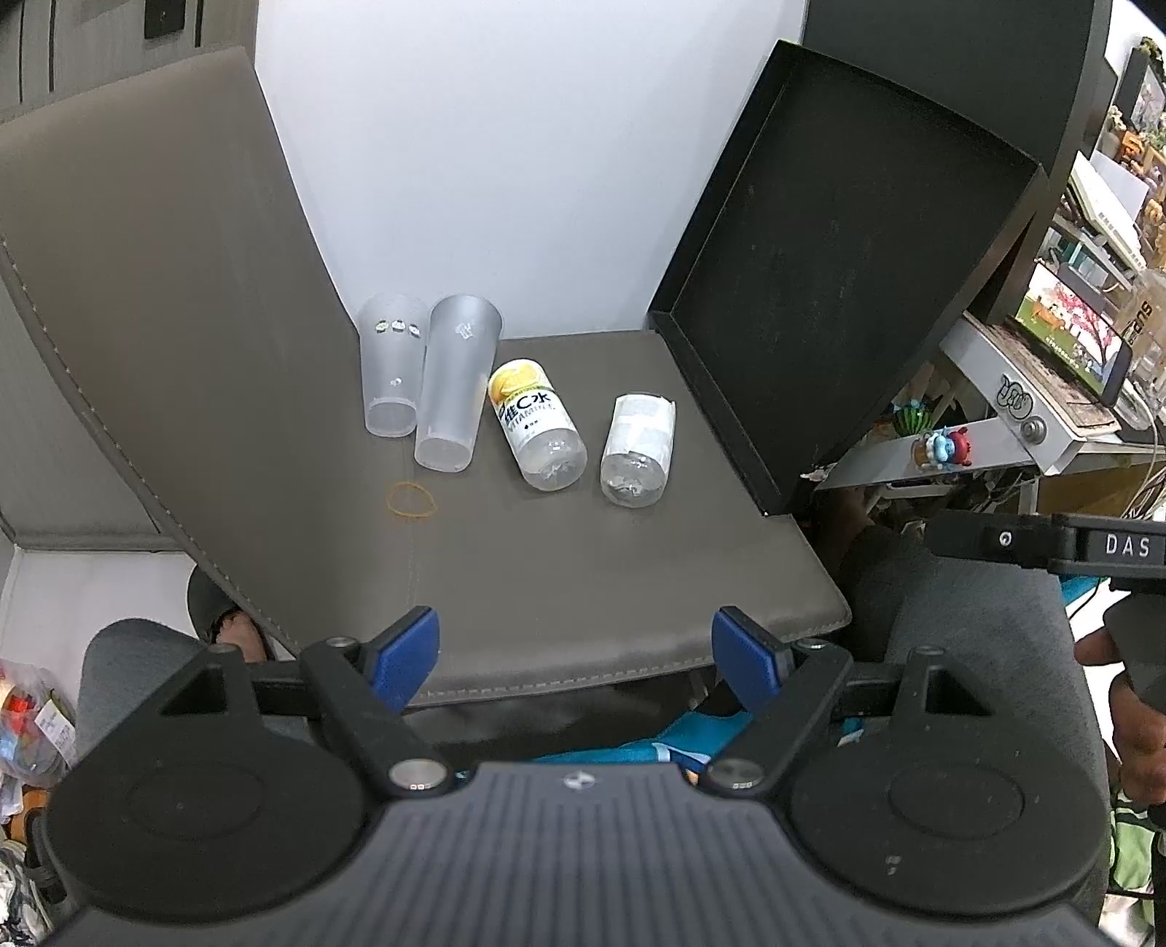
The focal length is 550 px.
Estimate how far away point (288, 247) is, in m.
0.388
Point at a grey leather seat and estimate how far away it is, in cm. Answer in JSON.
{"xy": [554, 569], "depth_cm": 44.7}
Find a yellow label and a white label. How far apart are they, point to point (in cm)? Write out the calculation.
Yellow label: pixel (536, 422), depth: about 48.0 cm
White label: pixel (638, 448), depth: about 46.9 cm
Difference across the image: about 9.2 cm
Depth difference = 48.0 - 46.9 = 1.1 cm
Distance = sqrt(difference across the image^2 + depth difference^2) = sqrt(9.2^2 + 1.1^2) = 9.3 cm
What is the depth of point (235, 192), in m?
0.288
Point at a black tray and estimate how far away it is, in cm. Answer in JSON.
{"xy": [839, 262], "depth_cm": 44.4}
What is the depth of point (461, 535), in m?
0.454
